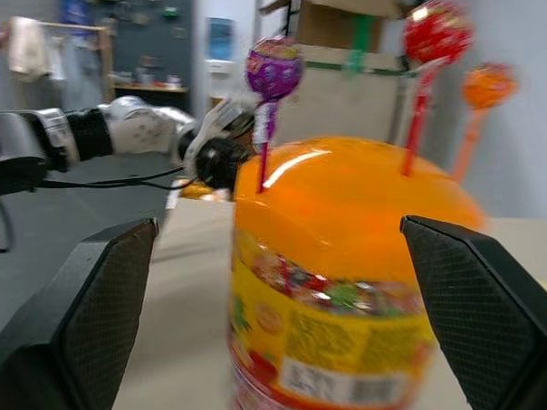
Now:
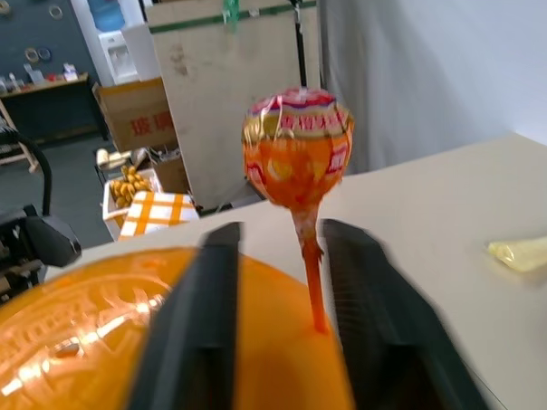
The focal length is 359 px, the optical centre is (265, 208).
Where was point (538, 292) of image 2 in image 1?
out of view
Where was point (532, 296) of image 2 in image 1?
out of view
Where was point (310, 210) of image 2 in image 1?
moved
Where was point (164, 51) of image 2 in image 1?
hidden
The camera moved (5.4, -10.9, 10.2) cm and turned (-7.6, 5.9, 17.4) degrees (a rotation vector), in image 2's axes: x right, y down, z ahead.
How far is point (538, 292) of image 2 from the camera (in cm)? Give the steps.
In image 1: out of view, so can't triangulate
Estimated depth ≈ 35.9 cm
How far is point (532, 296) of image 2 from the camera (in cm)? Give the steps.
In image 1: out of view, so can't triangulate
Estimated depth ≈ 35.7 cm
